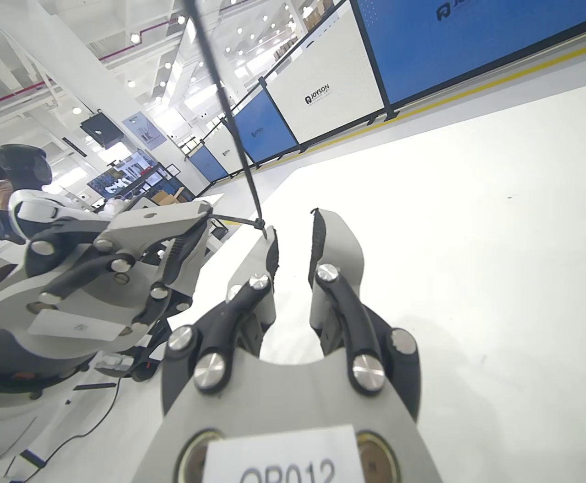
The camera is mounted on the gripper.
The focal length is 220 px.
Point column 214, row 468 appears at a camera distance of 0.042 m.
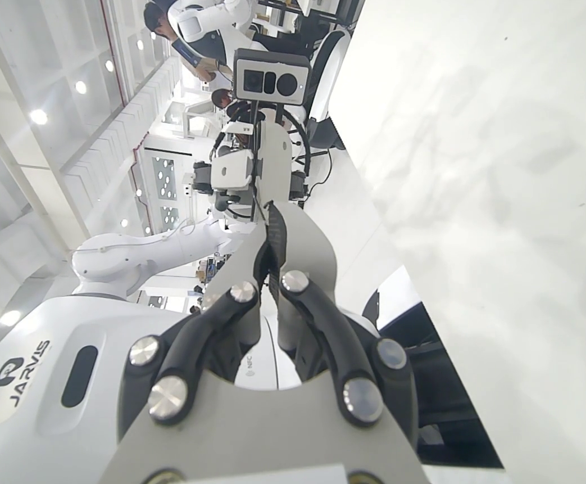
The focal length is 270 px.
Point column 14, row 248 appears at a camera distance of 3.372 m.
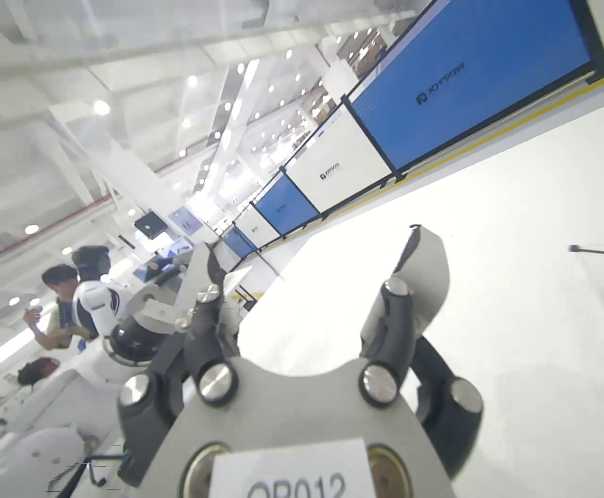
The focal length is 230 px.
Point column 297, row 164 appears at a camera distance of 3.085 m.
